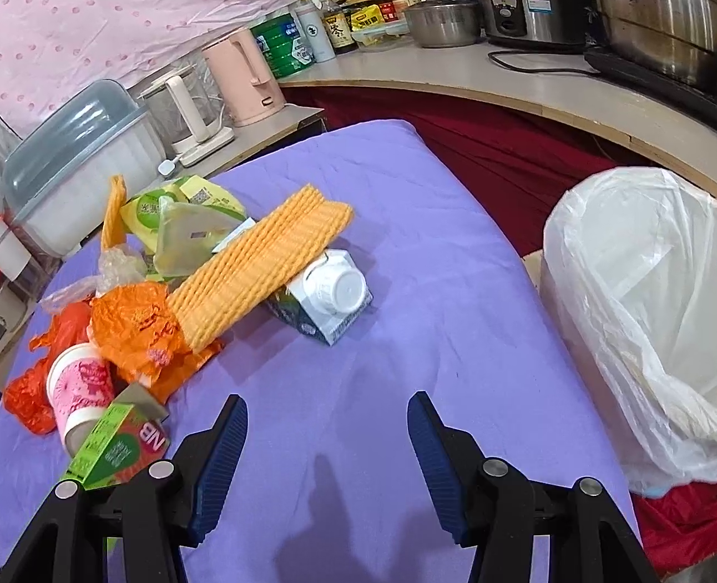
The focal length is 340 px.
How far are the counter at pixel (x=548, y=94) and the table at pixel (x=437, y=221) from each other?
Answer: ~28.0 cm.
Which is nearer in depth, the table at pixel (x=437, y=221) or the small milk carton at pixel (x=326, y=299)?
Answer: The small milk carton.
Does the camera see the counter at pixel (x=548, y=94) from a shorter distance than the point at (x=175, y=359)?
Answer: No.
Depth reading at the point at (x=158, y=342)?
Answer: ~20.6 cm.
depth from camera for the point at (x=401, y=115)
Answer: ~61.3 cm.
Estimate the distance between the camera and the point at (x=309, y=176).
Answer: ~38.4 cm.
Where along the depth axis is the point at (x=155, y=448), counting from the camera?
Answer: ~17.7 cm.
